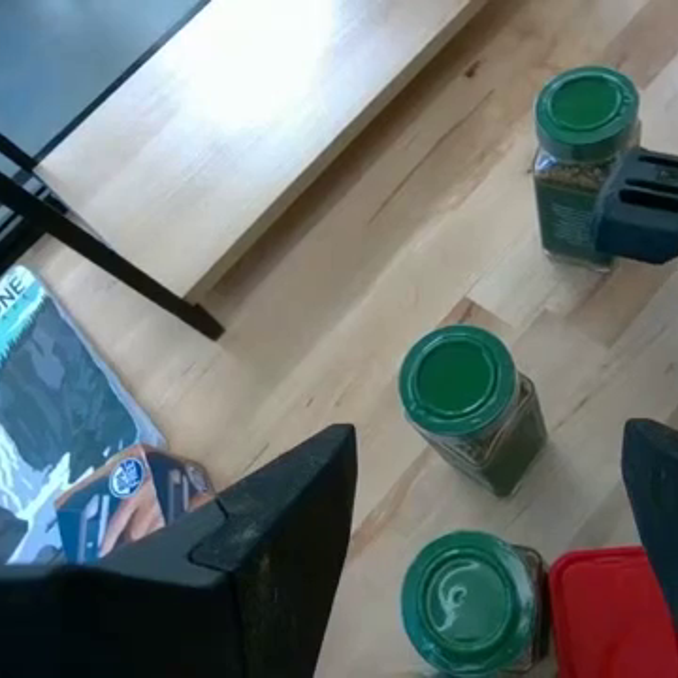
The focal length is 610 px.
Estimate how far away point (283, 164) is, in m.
0.381
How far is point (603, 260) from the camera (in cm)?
34.0
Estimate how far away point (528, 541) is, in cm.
30.1
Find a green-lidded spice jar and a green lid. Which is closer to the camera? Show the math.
Green-lidded spice jar: pixel (469, 398), depth: about 22.4 cm
Green lid: pixel (469, 590), depth: about 19.7 cm
Comparison: 19.7 < 22.4
Closer to the camera: green lid
